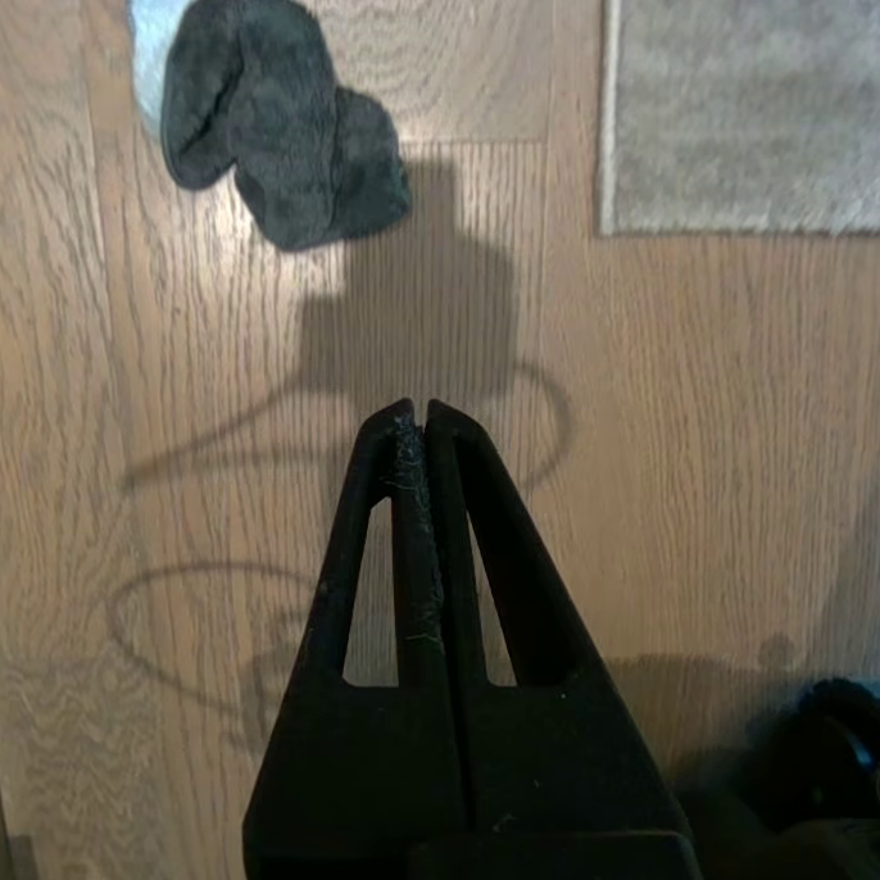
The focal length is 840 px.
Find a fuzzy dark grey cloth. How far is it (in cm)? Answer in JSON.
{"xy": [259, 117], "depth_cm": 38.9}
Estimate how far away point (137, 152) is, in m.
0.468
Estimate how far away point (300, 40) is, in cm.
38.5
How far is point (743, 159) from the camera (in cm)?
45.9
